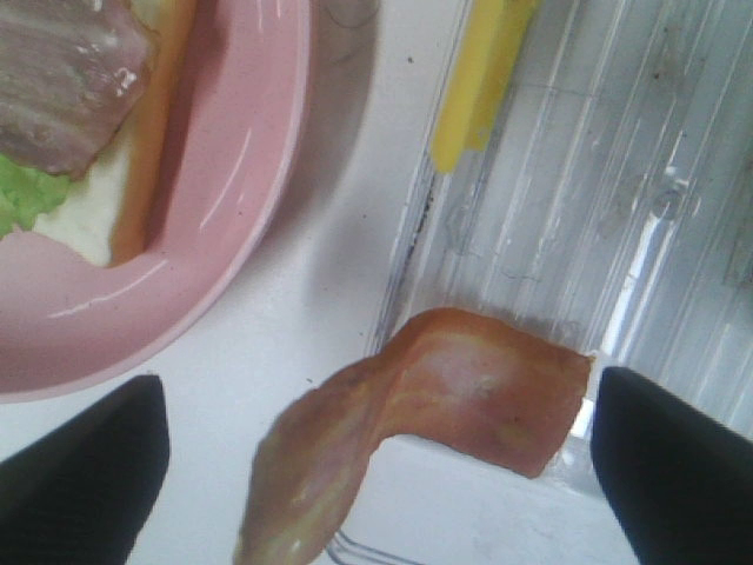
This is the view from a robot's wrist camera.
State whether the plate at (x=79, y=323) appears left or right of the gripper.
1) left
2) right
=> 1
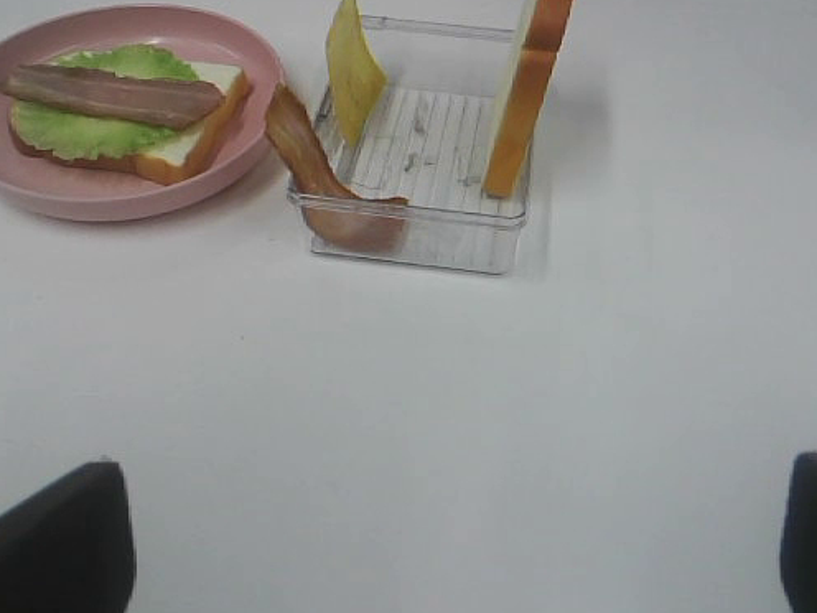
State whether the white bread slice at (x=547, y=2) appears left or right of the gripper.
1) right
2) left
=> 1
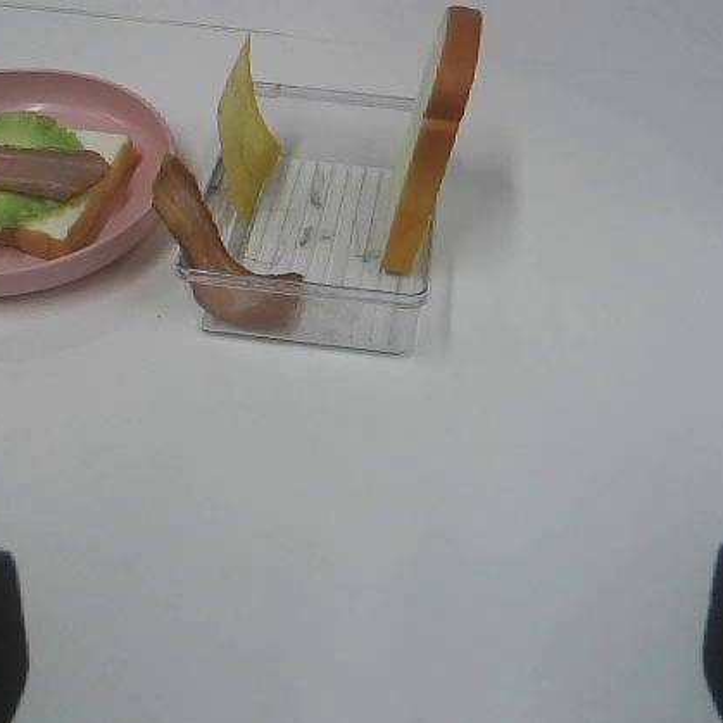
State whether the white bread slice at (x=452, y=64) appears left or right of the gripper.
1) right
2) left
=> 1
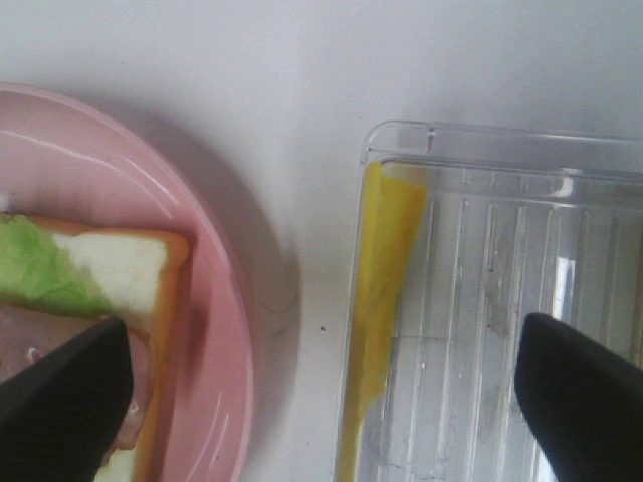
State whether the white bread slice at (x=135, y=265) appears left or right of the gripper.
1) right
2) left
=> 2
